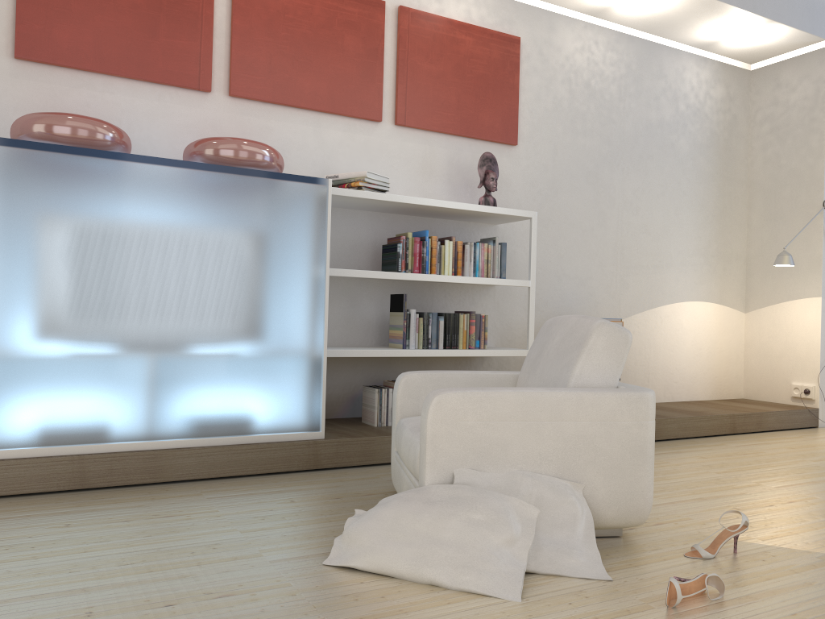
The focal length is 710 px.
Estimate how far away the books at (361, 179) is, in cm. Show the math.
Edges: (331, 180), (388, 182)
True size ~ 35.2 cm
Size in pixels = sqrt((388 - 331)**2 + (182 - 180)**2) = 57 px
Depth = focal length * true size / size in pixels = 710 * 35.2 / 57 = 438.5 cm
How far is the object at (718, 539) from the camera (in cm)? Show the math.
Edges: (740, 510), (694, 558)
True size ~ 23.9 cm
Size in pixels = sqrt((740 - 694)**2 + (558 - 510)**2) = 66 px
Depth = focal length * true size / size in pixels = 710 * 23.9 / 66 = 257.1 cm
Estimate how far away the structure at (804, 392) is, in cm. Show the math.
Edges: (791, 391), (815, 391)
True size ~ 20.3 cm
Size in pixels = 815 - 791 = 24 px
Depth = focal length * true size / size in pixels = 710 * 20.3 / 24 = 600.5 cm
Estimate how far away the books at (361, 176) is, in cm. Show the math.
Edges: (325, 177), (386, 176)
True size ~ 37.5 cm
Size in pixels = sqrt((386 - 325)**2 + (177 - 176)**2) = 61 px
Depth = focal length * true size / size in pixels = 710 * 37.5 / 61 = 436.5 cm
